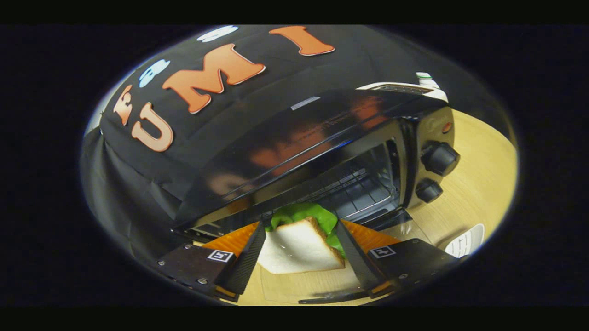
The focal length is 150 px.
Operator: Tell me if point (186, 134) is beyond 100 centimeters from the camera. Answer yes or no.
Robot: no
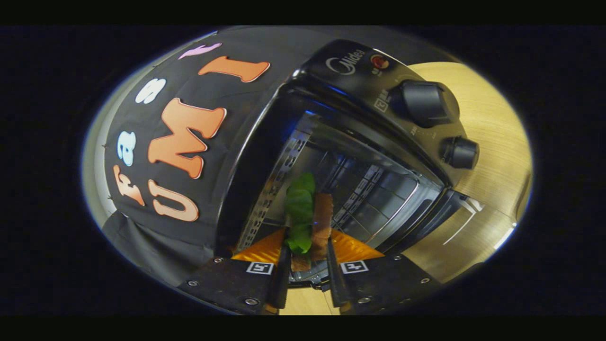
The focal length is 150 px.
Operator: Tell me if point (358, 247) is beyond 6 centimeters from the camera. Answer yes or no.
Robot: yes
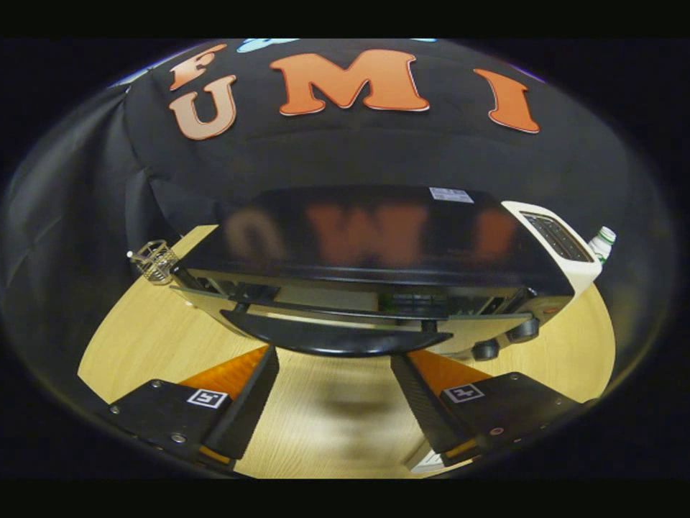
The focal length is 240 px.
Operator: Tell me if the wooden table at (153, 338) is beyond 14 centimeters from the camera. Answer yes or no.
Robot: yes
